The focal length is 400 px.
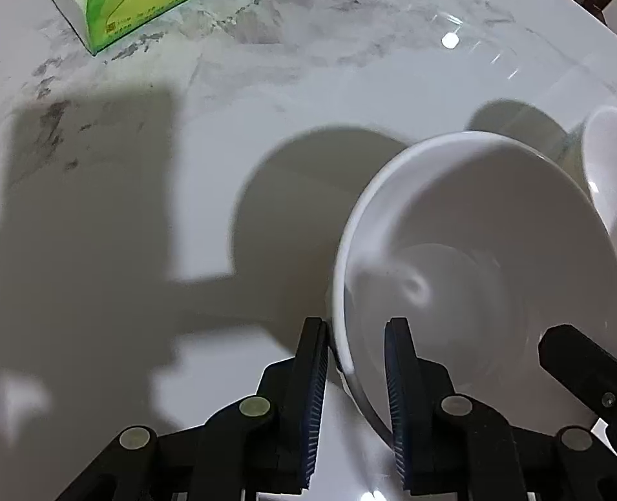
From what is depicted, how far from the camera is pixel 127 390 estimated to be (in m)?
0.145

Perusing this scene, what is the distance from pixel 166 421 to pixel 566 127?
0.993 ft

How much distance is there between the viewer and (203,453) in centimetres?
6.7

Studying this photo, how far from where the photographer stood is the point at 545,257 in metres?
0.145

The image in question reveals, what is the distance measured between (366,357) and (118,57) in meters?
0.193

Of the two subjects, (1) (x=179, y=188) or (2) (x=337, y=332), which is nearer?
(2) (x=337, y=332)

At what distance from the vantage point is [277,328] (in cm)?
16.4

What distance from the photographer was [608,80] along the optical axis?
0.874 feet

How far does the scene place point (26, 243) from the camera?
0.486 ft

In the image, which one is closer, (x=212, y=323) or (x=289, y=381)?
(x=289, y=381)

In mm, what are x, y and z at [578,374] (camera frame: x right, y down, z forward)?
(90, 44, 108)

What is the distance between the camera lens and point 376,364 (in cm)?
15.9

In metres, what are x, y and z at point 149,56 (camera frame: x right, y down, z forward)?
(-0.087, -0.100, 0.181)

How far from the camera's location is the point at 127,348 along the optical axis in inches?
5.87

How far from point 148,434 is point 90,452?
0.098 m

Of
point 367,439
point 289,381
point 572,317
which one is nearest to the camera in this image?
point 289,381

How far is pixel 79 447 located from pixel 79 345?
0.045 m

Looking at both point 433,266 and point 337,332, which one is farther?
point 433,266

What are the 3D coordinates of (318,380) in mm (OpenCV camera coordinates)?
(2, 32, 95)

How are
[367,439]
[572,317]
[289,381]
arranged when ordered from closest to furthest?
[289,381] < [572,317] < [367,439]

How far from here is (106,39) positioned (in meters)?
0.168

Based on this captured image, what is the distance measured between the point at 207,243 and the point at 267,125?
63 millimetres

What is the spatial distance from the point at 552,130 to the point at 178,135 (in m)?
0.235
